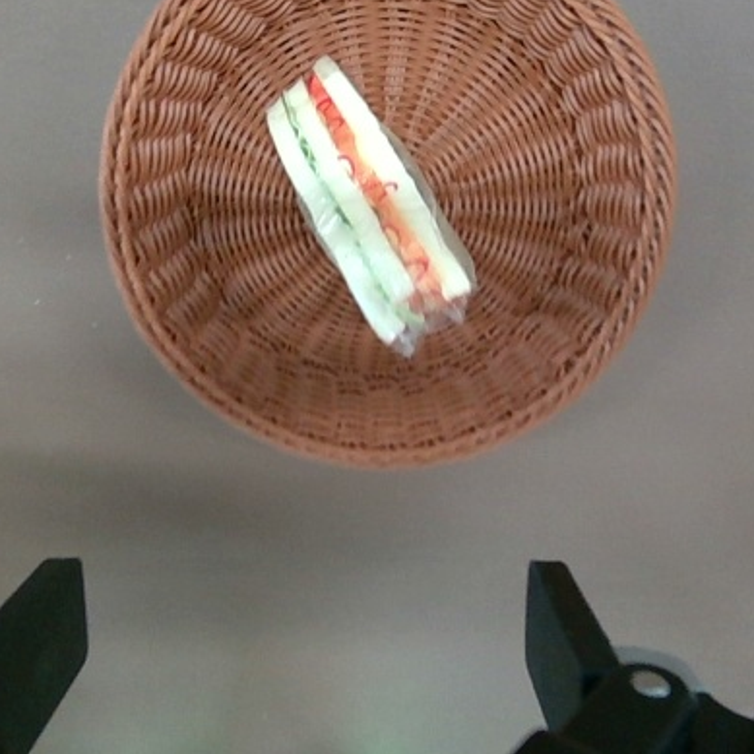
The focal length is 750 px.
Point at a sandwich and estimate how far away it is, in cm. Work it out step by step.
Position in the image: (367, 202)
Edge pixels: (316, 237), (417, 174)
Size in pixels = √((417 - 316)² + (237 - 174)²) = 119 px
Actual size ≈ 5.4 cm
Distance = focal length × actual size / size in pixels = 750 × 5.4 / 119 = 34.0 cm
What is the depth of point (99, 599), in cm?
53.6
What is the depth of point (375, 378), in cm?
46.2
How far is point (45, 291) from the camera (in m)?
0.456
